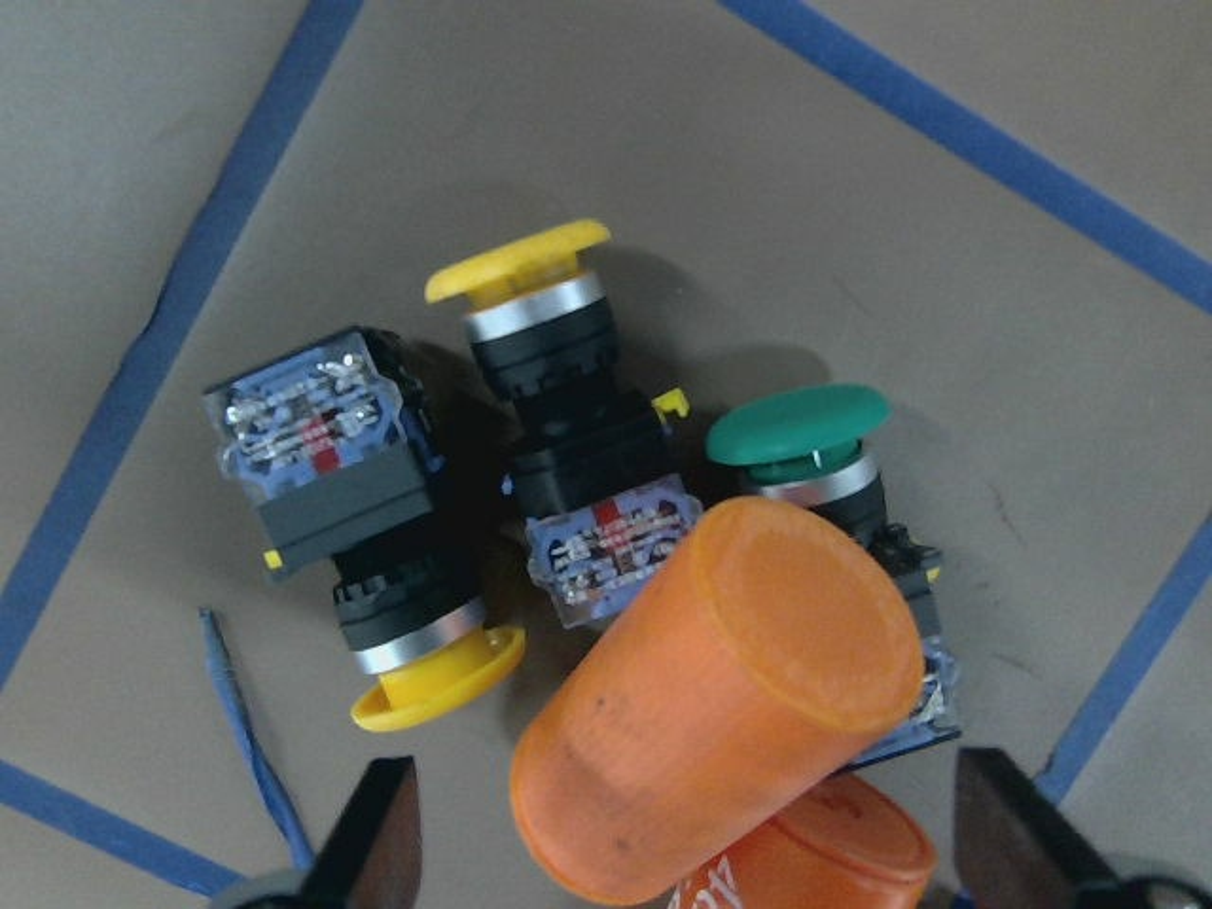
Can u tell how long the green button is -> 36 mm.
